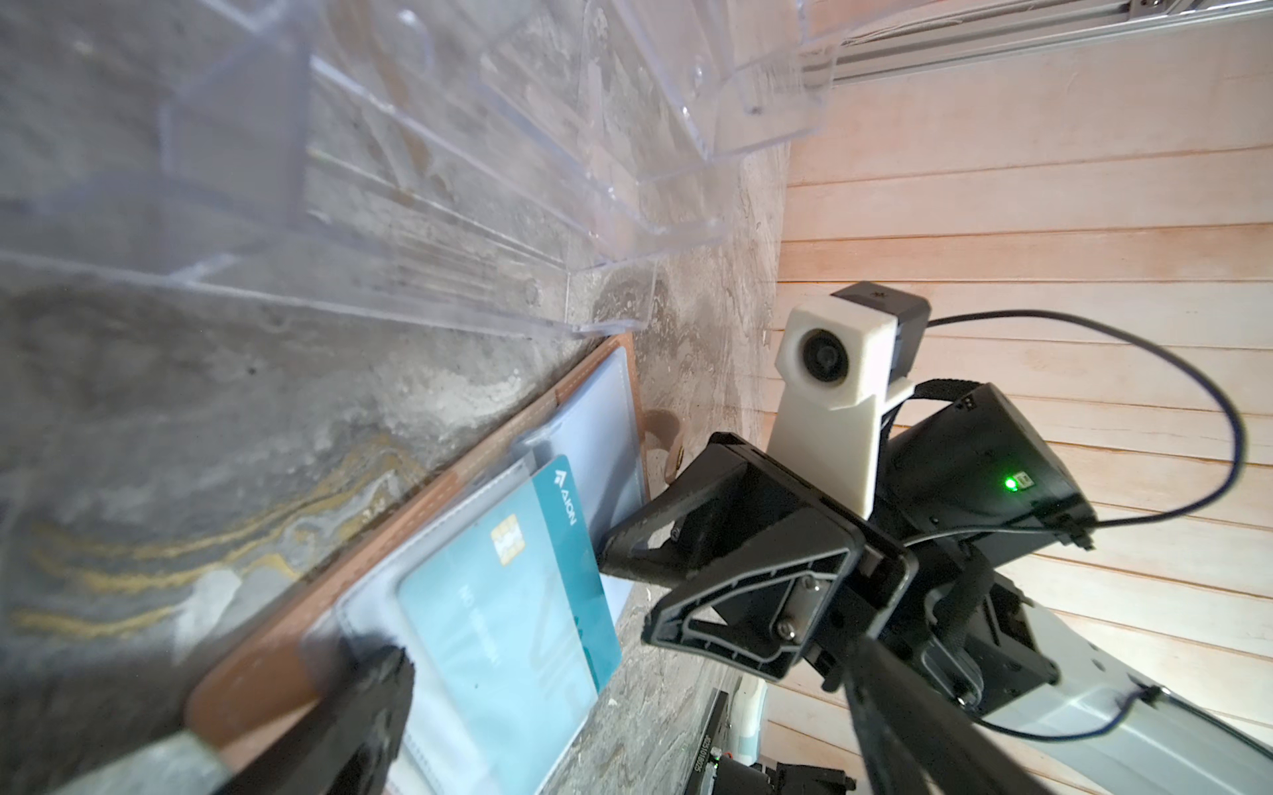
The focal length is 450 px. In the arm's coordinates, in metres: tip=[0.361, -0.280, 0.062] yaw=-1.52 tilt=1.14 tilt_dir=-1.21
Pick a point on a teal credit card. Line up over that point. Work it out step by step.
Teal credit card: pixel (506, 611)
Going straight down, the gripper lands at: (472, 604)
Error right in the picture ≈ 0.013 m
Error up in the picture ≈ -0.009 m
Picture right, in the arm's axes = (cos(yaw), sin(yaw)) = (cos(-1.52), sin(-1.52)) = (0.051, -0.999)
Picture up, in the arm's axes = (-sin(yaw), cos(yaw)) = (0.999, 0.051)
Move = error right × picture right + error up × picture up = 0.013 × (0.051, -0.999) + (-0.009) × (0.999, 0.051) = (-0.008, -0.013) m
Target = tip + move = (0.361, -0.280) + (-0.008, -0.013) = (0.353, -0.293) m
Length of the move = √((-0.008)² + (-0.013)²) = 0.015 m
Lined up to begin with (within 0.02 m)? 0.015 < 0.02, so yes
